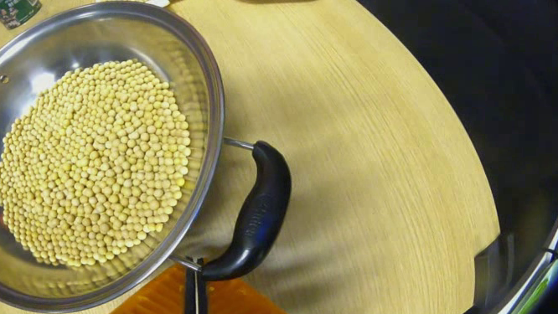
- farther one between point 88,187 and point 142,101: point 142,101
- range to point 131,12: 15.8 centimetres
- point 335,274 camera distance: 16.9 centimetres
- point 410,67 z-depth: 25.3 centimetres
